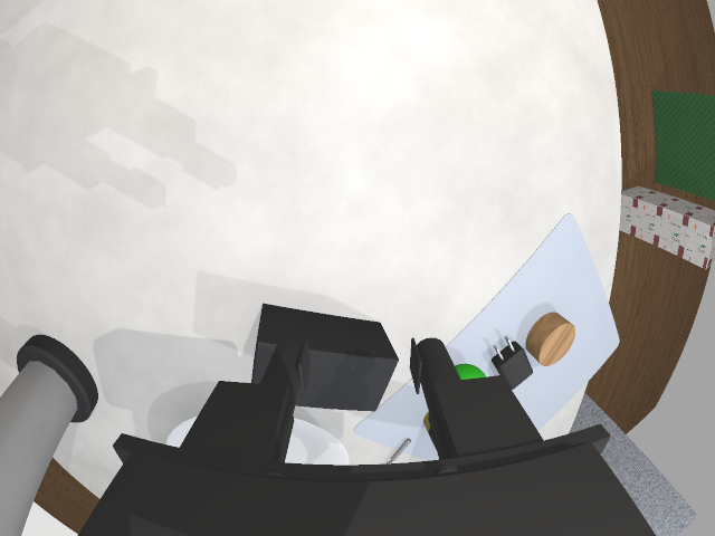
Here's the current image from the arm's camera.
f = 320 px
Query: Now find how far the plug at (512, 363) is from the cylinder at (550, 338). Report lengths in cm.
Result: 4.2 centimetres
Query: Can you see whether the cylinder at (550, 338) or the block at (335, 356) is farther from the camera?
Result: the cylinder
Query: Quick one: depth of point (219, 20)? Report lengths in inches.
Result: 5.1 inches
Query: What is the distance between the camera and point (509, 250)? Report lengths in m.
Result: 0.227 metres
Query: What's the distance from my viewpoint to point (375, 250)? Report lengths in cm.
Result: 20.5 centimetres
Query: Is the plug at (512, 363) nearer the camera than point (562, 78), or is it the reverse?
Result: point (562, 78)
